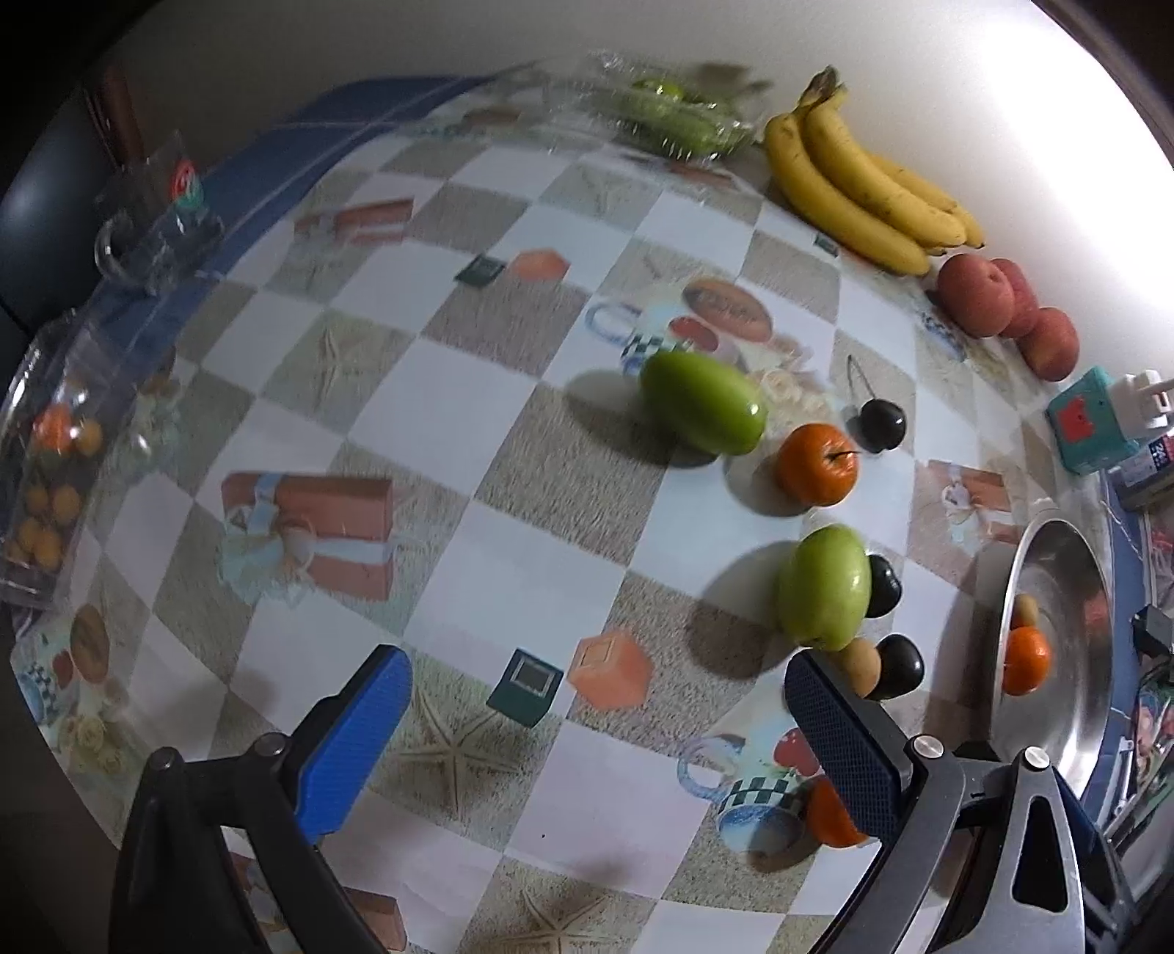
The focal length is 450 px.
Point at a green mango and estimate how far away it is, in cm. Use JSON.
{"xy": [715, 409], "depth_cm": 16.6}
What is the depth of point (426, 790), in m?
0.138
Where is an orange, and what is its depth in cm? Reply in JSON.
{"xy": [829, 823], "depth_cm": 12.8}
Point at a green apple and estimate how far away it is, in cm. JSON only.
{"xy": [825, 581], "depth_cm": 14.5}
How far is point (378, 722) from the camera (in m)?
0.087
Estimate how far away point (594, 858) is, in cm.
13.6
